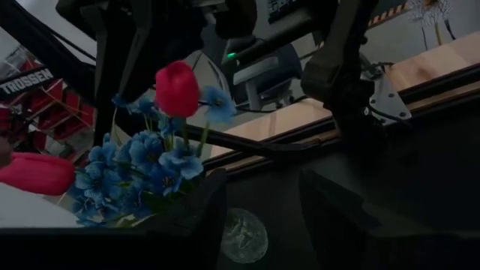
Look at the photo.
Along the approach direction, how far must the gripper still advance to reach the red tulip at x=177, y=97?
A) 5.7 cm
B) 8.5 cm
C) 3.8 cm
B
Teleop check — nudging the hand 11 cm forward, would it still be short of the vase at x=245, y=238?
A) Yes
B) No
A
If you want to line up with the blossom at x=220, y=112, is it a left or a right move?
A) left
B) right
A
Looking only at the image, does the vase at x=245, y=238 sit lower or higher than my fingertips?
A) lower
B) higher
A
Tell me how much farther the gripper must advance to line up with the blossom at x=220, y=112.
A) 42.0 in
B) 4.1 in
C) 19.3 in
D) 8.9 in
B
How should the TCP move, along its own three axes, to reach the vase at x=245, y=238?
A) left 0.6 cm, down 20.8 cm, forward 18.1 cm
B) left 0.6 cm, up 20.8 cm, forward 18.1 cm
A
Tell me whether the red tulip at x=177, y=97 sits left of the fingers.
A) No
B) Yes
B
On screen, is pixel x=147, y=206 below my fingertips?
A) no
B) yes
B
